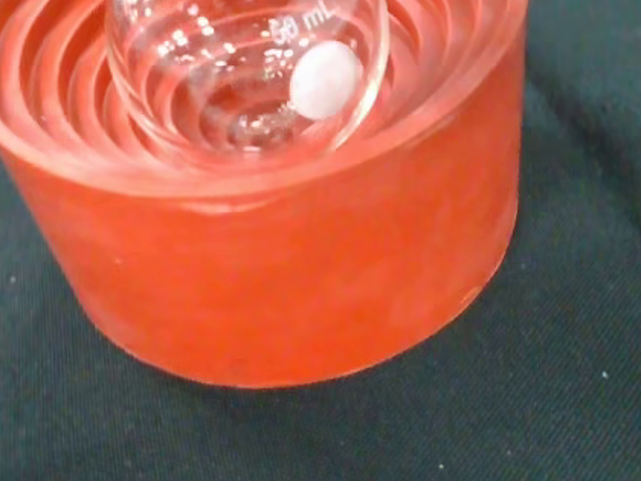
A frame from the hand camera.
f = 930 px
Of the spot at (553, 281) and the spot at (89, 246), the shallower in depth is the spot at (89, 246).
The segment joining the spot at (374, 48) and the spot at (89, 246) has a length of 0.06 m.
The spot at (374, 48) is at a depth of 0.15 m.
